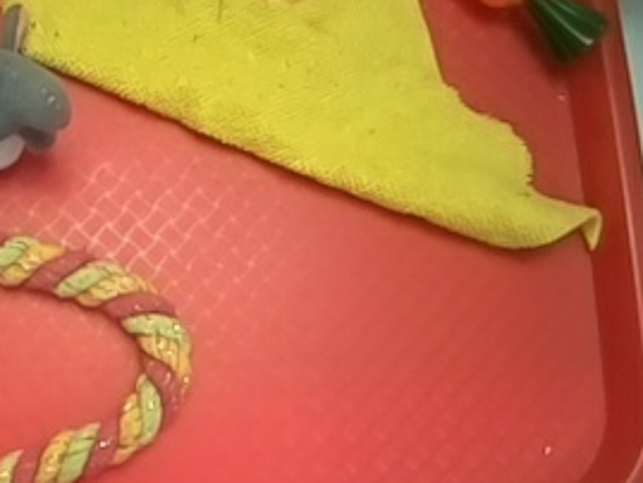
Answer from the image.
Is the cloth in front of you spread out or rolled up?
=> Spread out
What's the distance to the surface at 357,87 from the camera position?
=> roughly 0.315 meters
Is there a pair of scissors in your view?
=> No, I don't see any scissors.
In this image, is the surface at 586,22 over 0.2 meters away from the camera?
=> yes
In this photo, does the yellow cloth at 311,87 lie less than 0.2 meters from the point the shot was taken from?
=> no
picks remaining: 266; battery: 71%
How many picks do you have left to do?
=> 266 picks
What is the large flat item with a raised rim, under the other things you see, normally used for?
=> Holding or carrying items
